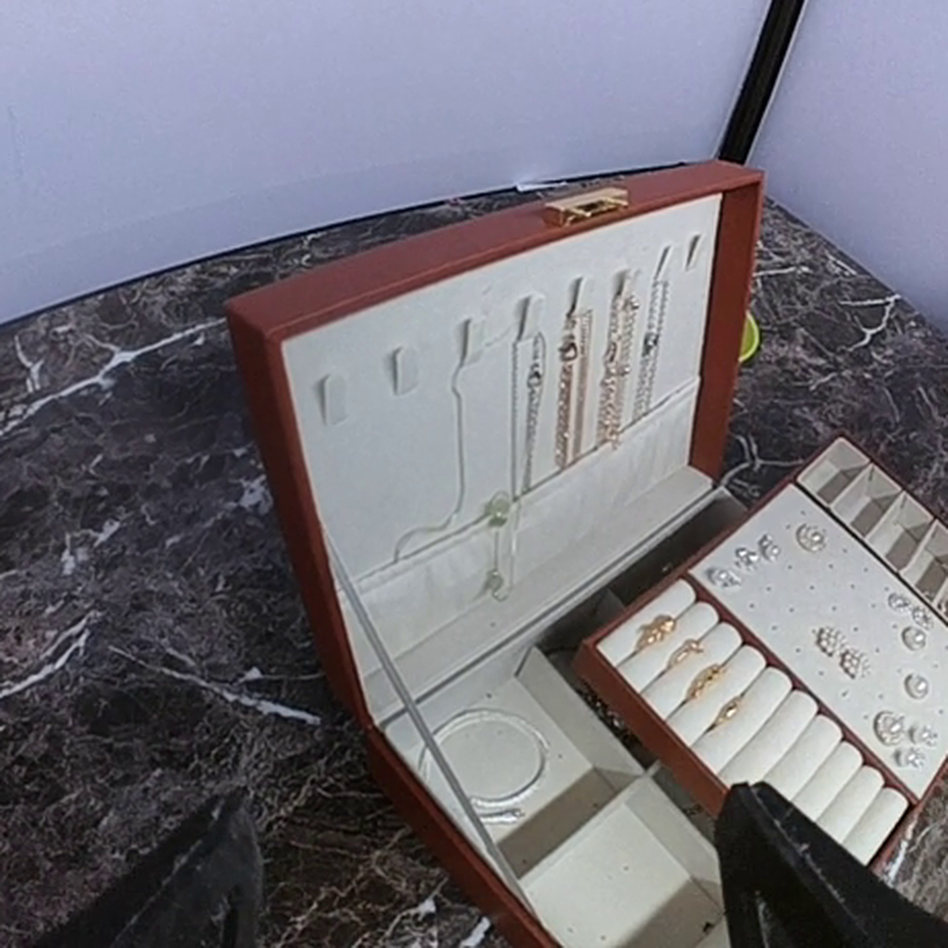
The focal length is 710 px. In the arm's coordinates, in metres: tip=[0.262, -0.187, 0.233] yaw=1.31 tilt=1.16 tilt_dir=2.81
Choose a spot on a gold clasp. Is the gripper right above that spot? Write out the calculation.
Gold clasp: pixel (581, 208)
Where the gripper would land: (406, 929)
Offset right in the picture ≈ 0.034 m
Offset up in the picture ≈ 0.188 m
Picture right, in the arm's axes = (cos(yaw), sin(yaw)) = (cos(1.31), sin(1.31)) = (0.258, 0.966)
Picture up, in the arm's axes = (-sin(yaw), cos(yaw)) = (-0.966, 0.258)
Move = offset right × picture right + offset up × picture up = 0.034 × (0.258, 0.966) + 0.188 × (-0.966, 0.258) = (-0.173, 0.081) m
New position = tip + move = (0.262, -0.187) + (-0.173, 0.081) = (0.089, -0.106) m
Distance to move = √((-0.173)² + 0.081²) = 0.191 m
Lined up (within 0.02 m)? 0.191 ≥ 0.02, so no
